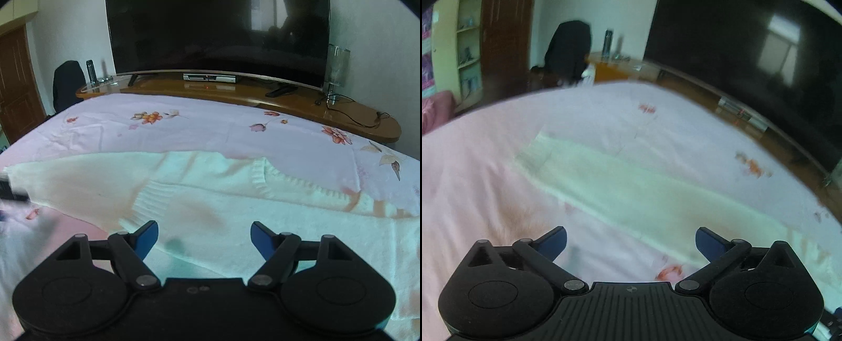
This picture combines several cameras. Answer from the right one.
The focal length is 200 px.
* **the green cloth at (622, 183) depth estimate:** 22cm
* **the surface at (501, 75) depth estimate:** 204cm
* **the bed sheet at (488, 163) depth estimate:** 19cm
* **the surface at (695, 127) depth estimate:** 37cm
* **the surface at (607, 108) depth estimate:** 33cm
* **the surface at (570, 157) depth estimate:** 22cm
